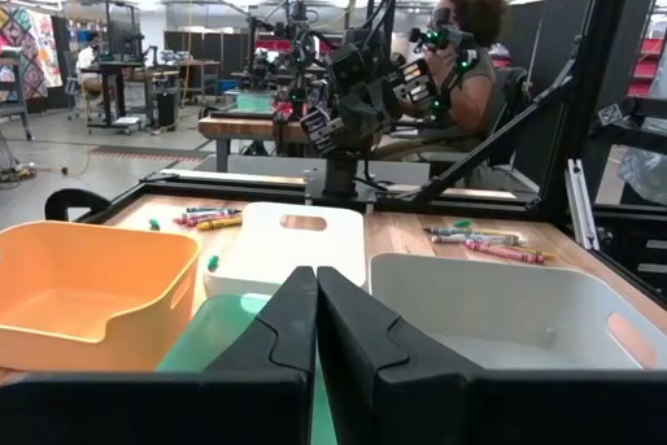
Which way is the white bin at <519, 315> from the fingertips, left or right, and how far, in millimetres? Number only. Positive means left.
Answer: -216
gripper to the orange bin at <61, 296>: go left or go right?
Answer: left
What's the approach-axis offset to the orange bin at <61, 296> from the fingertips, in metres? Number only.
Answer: 0.292
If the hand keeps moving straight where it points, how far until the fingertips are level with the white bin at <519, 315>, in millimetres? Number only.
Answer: 242
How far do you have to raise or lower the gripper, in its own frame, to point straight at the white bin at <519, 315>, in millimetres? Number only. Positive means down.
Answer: 168
